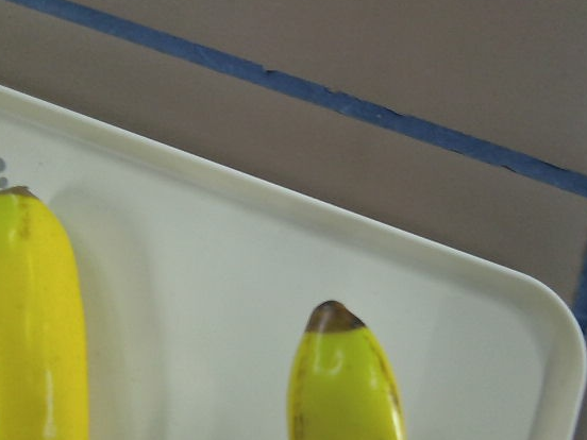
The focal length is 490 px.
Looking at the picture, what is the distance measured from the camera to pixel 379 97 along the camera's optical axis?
0.23m

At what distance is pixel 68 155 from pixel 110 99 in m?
0.03

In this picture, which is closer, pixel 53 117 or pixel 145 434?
pixel 145 434

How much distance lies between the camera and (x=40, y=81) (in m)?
0.24

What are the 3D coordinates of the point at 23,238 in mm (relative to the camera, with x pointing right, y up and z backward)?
(-103, -7, -192)

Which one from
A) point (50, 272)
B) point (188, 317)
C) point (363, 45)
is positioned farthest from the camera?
point (363, 45)

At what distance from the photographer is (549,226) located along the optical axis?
0.22 m

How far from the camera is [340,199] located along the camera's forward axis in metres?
0.22

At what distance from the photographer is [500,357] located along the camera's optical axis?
20.3cm

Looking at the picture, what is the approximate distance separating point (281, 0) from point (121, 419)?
0.668 feet

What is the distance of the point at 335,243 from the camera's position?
0.22 metres

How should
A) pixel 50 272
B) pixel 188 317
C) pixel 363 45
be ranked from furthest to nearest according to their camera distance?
pixel 363 45
pixel 188 317
pixel 50 272

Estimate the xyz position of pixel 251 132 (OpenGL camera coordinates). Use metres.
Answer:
(-0.019, 0.040, -0.230)

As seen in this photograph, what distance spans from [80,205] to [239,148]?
2.98 inches

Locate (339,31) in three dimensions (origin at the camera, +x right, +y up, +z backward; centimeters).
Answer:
(2.2, 9.0, -23.8)

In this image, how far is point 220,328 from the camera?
0.21 metres

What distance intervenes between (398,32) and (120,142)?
139 mm

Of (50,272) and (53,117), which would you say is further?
(53,117)

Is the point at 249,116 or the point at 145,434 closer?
the point at 145,434

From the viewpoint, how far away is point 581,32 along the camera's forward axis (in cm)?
23.3

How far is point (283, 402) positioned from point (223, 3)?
18.7 cm

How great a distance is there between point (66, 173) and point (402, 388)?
0.18 metres

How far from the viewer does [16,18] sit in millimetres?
247
